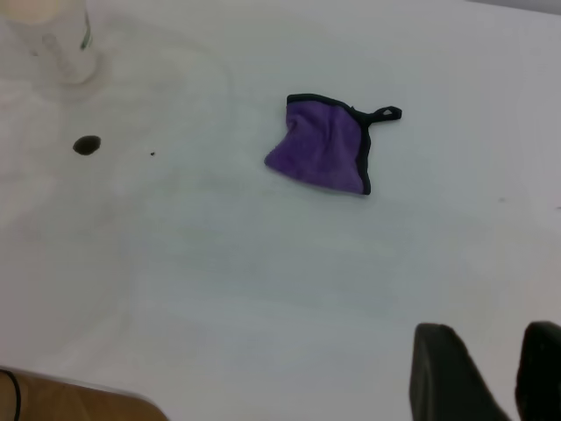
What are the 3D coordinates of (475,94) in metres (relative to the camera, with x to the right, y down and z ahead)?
(0.231, -0.140, 0.622)

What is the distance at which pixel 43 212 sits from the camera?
534 millimetres

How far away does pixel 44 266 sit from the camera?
50.4 centimetres

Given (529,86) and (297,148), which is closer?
(297,148)

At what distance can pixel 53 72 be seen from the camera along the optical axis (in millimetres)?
576

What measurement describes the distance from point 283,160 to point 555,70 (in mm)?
356

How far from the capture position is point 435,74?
637 mm

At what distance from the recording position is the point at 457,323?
481 mm

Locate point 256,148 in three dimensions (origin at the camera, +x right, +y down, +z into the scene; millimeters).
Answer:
(-21, -72, 578)

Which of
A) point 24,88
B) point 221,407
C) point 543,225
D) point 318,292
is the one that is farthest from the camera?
point 24,88

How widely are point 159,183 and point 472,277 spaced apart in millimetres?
321

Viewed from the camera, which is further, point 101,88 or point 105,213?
point 101,88

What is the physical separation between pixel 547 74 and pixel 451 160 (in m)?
0.185

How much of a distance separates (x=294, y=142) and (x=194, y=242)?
149 millimetres

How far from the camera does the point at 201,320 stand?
1.571 ft

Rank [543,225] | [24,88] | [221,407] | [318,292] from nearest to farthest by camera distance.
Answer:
[221,407] < [318,292] < [543,225] < [24,88]

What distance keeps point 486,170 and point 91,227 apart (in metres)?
0.409

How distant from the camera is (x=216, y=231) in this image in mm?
525

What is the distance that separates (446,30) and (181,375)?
52.1cm

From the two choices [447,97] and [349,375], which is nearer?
[349,375]

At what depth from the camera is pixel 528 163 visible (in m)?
0.572

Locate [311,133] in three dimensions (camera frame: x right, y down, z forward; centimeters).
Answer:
(3.8, -8.6, 56.6)

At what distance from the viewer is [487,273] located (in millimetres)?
506
